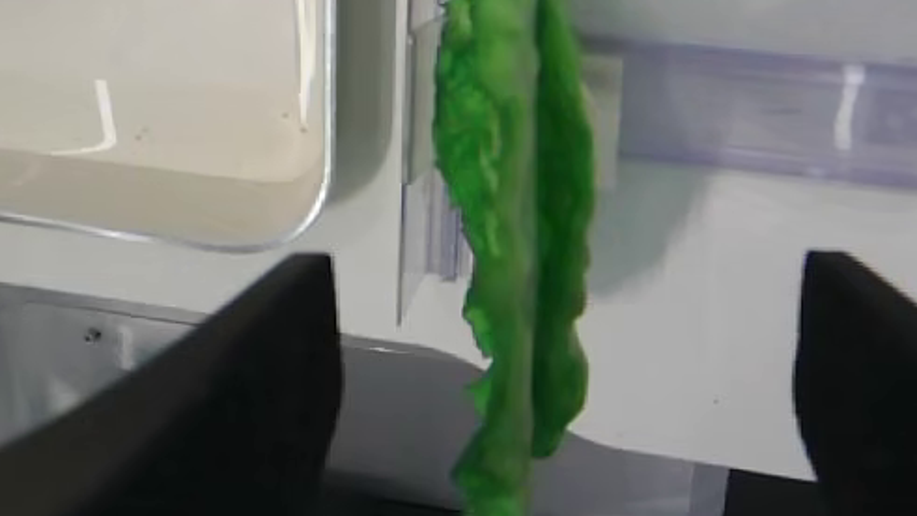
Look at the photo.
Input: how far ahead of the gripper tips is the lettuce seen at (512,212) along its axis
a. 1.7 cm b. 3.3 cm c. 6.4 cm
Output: a.
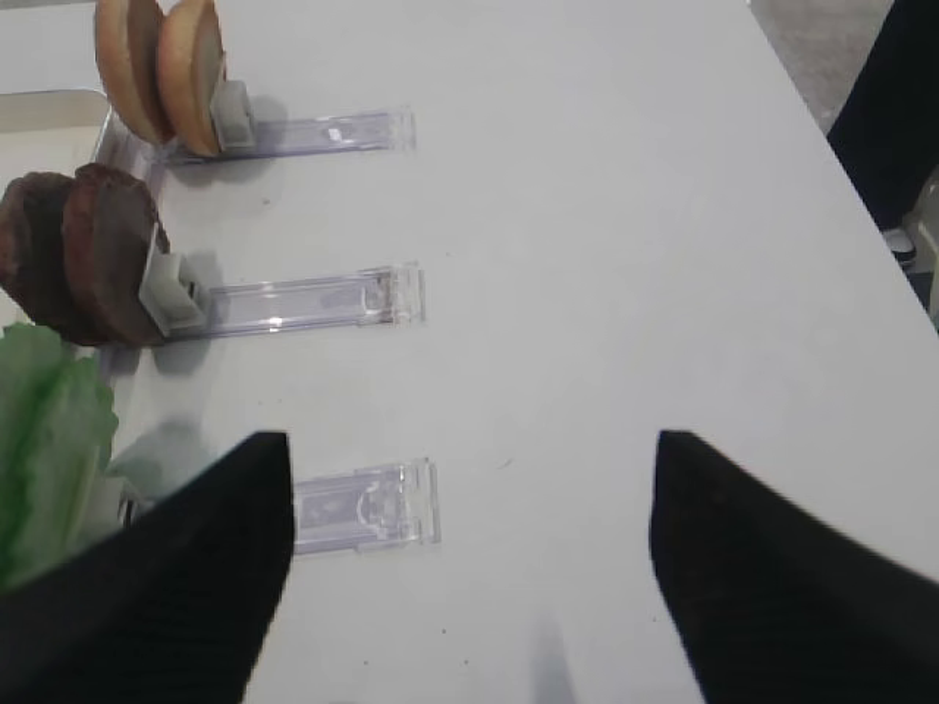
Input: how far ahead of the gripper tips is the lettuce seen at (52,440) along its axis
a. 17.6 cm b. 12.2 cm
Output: b.
